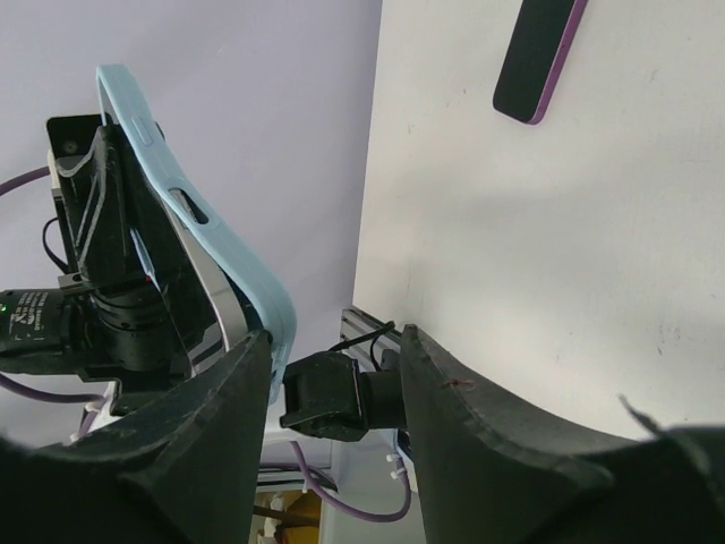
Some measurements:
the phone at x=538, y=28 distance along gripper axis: 31.0 cm
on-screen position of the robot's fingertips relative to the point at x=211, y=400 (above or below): above
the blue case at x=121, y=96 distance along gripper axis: 9.5 cm
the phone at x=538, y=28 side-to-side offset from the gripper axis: 15.6 cm to the right
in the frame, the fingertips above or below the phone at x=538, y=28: below
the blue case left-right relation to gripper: left
